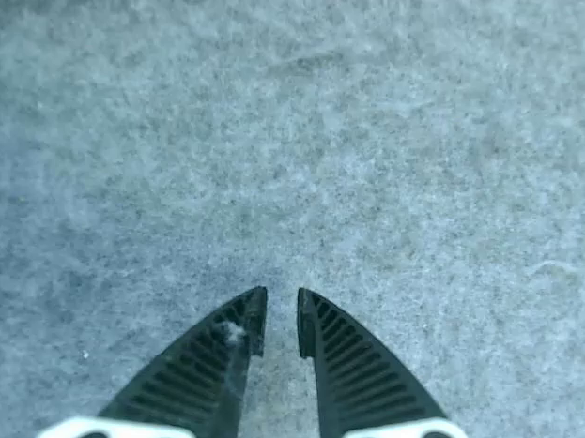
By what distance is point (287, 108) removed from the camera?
0.167m

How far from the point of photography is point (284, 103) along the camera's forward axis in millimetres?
168

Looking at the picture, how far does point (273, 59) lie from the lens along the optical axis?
0.170 meters

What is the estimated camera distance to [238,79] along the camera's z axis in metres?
0.166

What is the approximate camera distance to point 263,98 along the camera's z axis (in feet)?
0.547
